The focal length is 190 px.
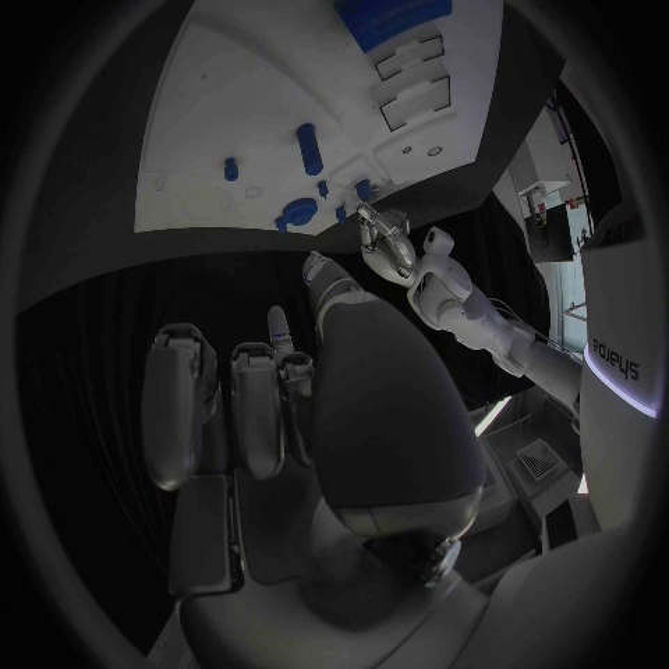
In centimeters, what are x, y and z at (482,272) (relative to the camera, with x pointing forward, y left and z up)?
(100.7, -104.8, 33.3)

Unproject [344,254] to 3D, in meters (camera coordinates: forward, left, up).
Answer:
(0.842, -0.067, 0.294)

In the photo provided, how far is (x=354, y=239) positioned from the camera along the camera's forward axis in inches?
25.40

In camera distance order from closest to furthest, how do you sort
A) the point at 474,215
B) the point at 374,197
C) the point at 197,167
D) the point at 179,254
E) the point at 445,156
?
the point at 197,167, the point at 445,156, the point at 179,254, the point at 374,197, the point at 474,215

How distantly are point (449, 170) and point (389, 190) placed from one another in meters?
0.129

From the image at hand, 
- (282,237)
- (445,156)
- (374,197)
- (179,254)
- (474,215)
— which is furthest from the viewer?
(474,215)

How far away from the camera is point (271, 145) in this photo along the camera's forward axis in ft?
0.445

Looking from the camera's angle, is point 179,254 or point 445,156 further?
point 179,254

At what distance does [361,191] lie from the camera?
0.860ft

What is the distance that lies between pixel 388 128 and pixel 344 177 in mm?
88

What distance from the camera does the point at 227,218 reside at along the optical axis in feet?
0.789

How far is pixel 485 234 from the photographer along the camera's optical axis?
965 millimetres

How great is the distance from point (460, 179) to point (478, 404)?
1291mm

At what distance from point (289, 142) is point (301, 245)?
1.289 feet

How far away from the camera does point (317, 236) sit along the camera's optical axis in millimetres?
493

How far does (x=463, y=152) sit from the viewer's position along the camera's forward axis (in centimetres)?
20.2

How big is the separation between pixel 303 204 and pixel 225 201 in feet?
0.405

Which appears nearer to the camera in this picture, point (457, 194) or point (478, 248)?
point (457, 194)

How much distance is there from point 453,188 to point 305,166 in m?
0.430

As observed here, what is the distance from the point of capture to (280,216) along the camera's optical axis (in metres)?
0.307

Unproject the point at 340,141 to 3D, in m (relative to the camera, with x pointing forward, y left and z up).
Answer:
(0.174, -0.012, 0.179)

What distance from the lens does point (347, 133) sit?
162mm
